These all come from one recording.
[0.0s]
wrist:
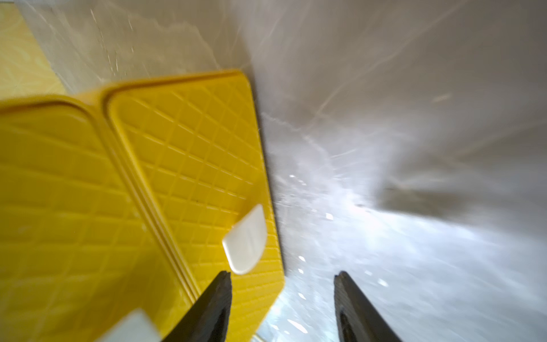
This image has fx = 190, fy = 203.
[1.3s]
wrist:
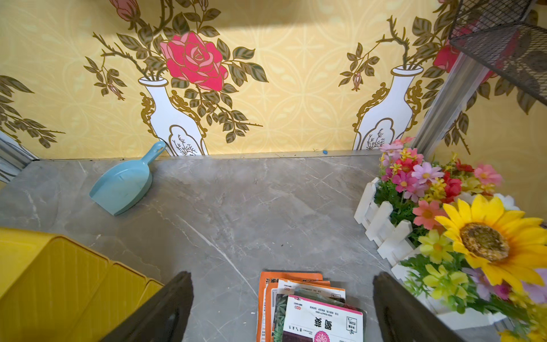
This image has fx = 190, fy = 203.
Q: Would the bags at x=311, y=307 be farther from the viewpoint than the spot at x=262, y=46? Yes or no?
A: No
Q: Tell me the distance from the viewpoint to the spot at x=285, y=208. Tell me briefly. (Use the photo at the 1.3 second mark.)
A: 438mm or so.
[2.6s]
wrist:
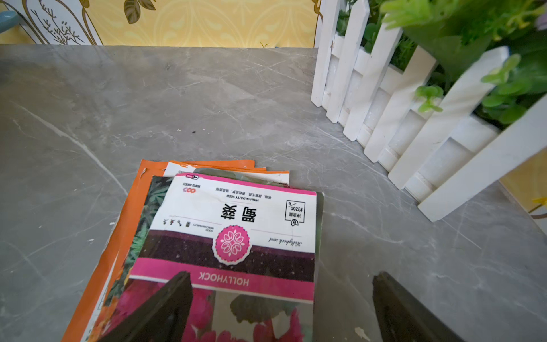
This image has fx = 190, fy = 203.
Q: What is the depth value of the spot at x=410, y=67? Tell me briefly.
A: 148mm from the camera.
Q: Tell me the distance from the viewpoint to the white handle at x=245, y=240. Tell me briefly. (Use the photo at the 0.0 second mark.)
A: Roughly 125mm.
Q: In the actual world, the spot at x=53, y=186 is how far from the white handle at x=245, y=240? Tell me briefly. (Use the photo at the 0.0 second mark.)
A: Roughly 90mm in a straight line.
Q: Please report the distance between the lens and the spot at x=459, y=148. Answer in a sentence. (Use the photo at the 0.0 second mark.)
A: It's roughly 75mm from the lens.
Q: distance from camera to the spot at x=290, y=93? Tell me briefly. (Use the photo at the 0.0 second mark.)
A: Maybe 108mm.
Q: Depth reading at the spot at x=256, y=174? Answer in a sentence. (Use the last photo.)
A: I'd say 184mm.
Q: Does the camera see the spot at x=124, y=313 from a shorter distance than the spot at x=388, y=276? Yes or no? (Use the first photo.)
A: Yes
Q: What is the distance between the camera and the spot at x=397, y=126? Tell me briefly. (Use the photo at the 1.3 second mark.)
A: Maybe 466mm.
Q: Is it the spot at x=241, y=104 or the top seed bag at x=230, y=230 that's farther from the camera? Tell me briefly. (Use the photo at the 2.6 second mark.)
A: The spot at x=241, y=104.
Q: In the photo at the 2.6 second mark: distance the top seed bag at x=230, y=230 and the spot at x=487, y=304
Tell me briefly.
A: Roughly 197mm.
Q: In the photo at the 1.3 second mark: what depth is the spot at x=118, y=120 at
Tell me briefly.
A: Looks like 498mm.
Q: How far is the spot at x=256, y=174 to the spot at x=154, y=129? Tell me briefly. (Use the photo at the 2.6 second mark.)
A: approx 146mm
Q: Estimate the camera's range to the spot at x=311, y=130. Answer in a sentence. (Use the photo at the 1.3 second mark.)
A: I'd estimate 487mm.
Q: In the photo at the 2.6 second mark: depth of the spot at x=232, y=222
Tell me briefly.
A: Somewhere near 145mm.
